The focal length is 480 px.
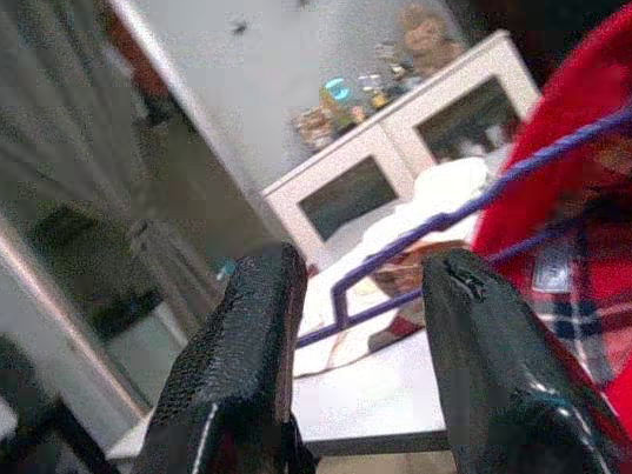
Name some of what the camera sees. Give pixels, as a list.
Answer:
- hanger (509,178)

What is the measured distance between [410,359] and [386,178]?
875mm

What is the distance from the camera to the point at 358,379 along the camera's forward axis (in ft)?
1.355

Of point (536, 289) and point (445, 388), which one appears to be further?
point (536, 289)

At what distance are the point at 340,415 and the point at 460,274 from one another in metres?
0.323

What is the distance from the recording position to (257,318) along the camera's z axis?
0.222ft

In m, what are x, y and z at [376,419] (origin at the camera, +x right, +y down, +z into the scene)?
(0.043, 0.130, 0.339)

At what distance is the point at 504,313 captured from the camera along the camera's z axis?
0.070m

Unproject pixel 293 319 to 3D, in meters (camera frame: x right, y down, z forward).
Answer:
(-0.004, 0.013, 0.075)

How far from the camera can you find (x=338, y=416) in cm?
37.6

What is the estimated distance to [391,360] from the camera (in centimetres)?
40.7

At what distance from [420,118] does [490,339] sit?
1.172m

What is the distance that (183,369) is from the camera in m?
0.063

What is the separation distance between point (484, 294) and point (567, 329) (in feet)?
0.675

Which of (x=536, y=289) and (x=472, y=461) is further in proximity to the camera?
(x=536, y=289)

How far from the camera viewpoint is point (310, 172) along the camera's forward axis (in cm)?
122.5

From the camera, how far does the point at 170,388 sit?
62 mm
